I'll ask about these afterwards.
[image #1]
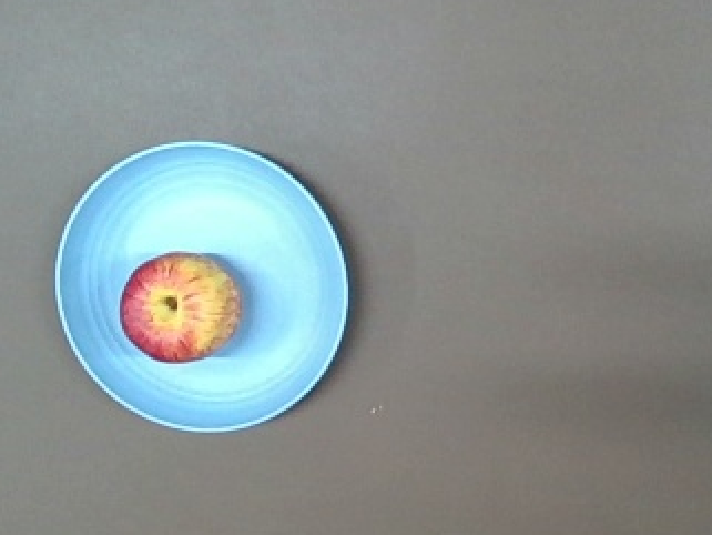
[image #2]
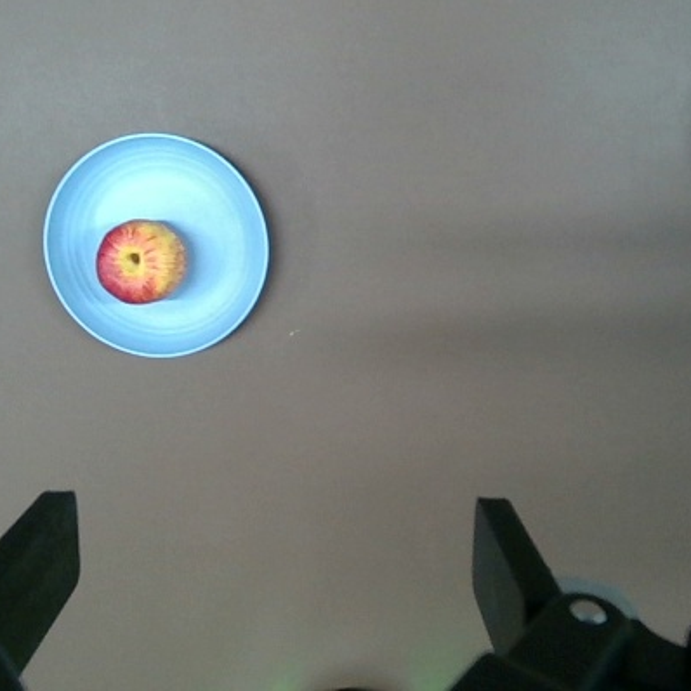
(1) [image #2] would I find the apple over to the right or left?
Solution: Left
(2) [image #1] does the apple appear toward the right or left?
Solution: Left
